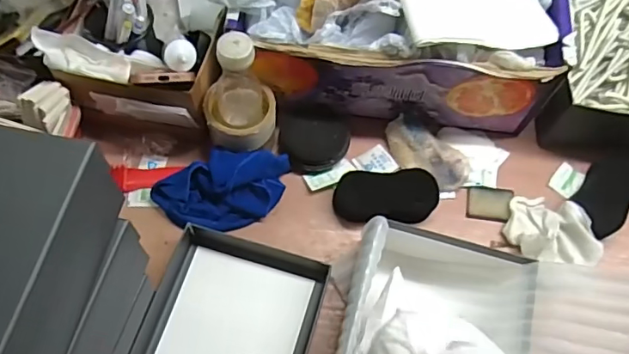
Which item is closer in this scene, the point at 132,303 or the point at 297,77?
the point at 132,303

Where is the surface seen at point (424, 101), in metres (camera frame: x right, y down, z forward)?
(0.141, -0.096, 0.691)

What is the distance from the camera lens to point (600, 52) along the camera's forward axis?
73.6 centimetres

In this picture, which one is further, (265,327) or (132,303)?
(265,327)

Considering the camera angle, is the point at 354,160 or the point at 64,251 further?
the point at 354,160

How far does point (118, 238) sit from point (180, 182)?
195 millimetres

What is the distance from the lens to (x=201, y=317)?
2.010ft

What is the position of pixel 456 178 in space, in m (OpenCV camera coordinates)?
(0.184, 0.002, 0.694)

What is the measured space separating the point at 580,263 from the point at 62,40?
685mm

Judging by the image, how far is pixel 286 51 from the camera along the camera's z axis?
62.2cm

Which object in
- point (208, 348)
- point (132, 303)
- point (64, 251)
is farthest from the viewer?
point (208, 348)

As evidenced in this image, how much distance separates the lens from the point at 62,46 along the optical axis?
2.095ft

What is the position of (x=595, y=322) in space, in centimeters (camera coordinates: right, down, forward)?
(26.5, 13.8, 50.5)

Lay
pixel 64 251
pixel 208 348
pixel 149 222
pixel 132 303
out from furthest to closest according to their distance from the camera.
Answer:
pixel 149 222, pixel 208 348, pixel 132 303, pixel 64 251

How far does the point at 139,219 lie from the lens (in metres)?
0.667

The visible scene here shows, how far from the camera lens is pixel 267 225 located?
67.3cm

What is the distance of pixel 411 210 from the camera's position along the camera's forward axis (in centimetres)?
66.7

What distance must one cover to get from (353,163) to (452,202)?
0.453ft

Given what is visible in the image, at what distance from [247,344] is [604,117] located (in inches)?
21.00

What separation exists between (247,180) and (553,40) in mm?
398

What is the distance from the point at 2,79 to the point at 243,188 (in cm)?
34.0

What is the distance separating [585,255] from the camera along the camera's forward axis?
0.649 metres

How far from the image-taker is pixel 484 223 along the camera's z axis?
2.251 ft
